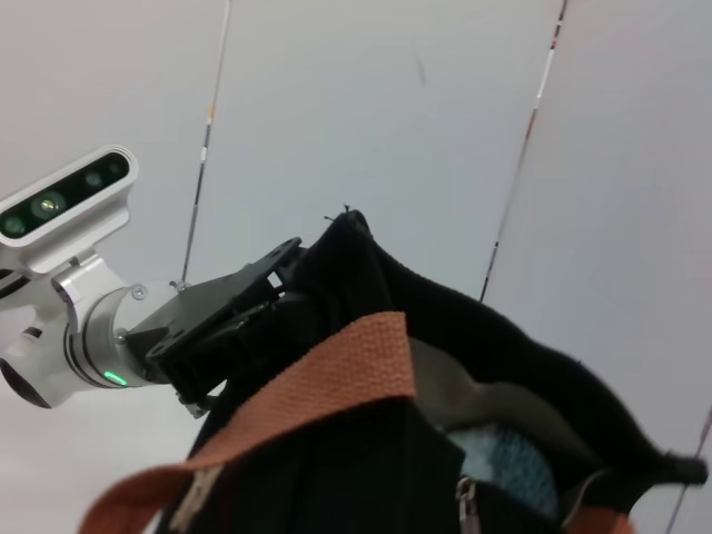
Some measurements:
Q: Compute the depth of pixel [413, 205] in camera coordinates.
A: Looks like 85.8cm.
Q: need distance pixel [215, 198] to pixel [580, 258]
A: Approximately 48.3cm.
Q: the depth at pixel [215, 198]?
A: I'd estimate 81.2cm.
Q: i need the depth for pixel [379, 206]
A: That's 85.1cm.
Q: How far is pixel [200, 91] away from pixel [413, 205]?
A: I get 29.0cm.
Q: Estimate the distance from the camera to pixel [200, 91].
A: Pixel [200, 91] sits about 77.5cm away.
Q: Give me the direct distance from pixel [256, 31] to pixel [226, 132].
A: roughly 11.9cm
Q: From where the camera is, is pixel [256, 31] the more distant one compared to pixel [580, 258]? Yes or no?
A: no
